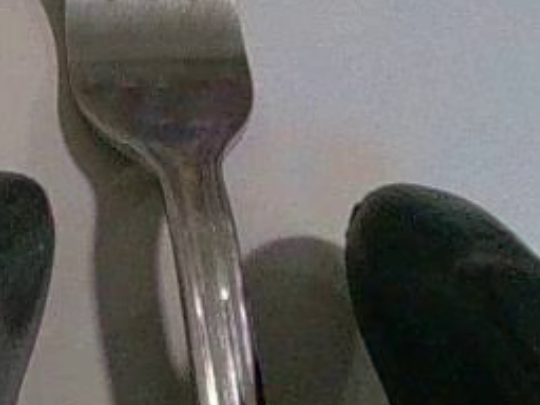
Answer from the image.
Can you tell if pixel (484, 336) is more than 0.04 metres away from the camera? Yes.
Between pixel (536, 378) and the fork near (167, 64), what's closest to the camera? Pixel (536, 378).
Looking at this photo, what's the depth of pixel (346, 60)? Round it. About 0.13 metres.
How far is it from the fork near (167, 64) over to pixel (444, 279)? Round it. About 0.06 metres.
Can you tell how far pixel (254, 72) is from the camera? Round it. About 0.12 metres.
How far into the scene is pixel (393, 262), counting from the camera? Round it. About 0.10 metres.
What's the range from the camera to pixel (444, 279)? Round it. About 0.08 metres.
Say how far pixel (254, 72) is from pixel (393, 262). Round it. About 0.04 metres.
